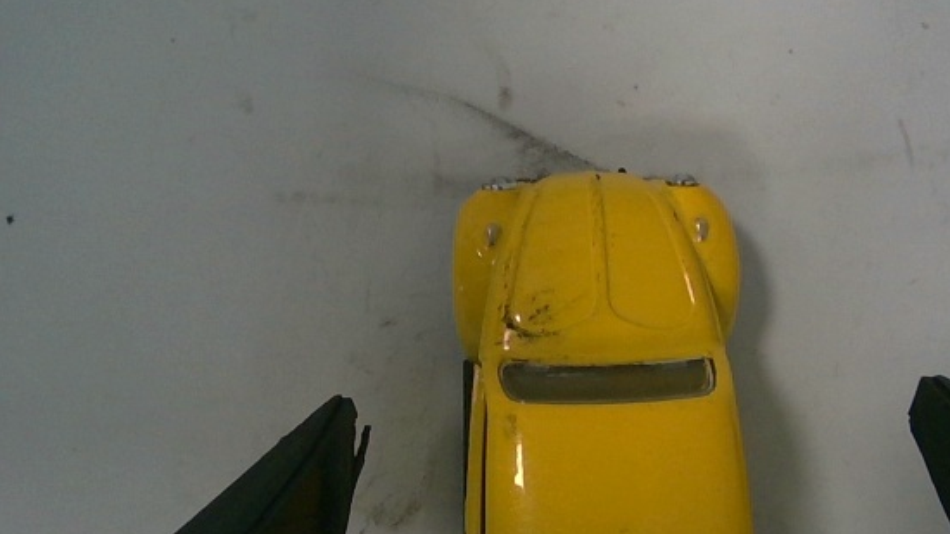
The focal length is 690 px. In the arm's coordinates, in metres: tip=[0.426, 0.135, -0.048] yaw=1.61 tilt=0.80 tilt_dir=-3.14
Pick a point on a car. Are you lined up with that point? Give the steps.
Car: at (601, 448)
Where the gripper would land if lowered vertically: (605, 400)
Gap right in the image ≈ -0.001 m
Gap up in the image ≈ -0.007 m
Image right, in the arm's axes = (cos(yaw), sin(yaw)) = (cos(1.61), sin(1.61)) = (-0.039, 0.999)
Image up, in the arm's axes = (-sin(yaw), cos(yaw)) = (-0.999, -0.039)
Move = gap right * image right + gap up * image up = -0.001 * (-0.039, 0.999) + (-0.007) * (-0.999, -0.039) = (0.007, -0.001) m
Goal = tip + move = (0.426, 0.135) + (0.007, -0.001) = (0.433, 0.134) m
Distance to move = sqrt(0.007^2 + (-0.001)^2) = 0.007 m
Lined up (within 0.02 m)? 0.007 < 0.02, so yes
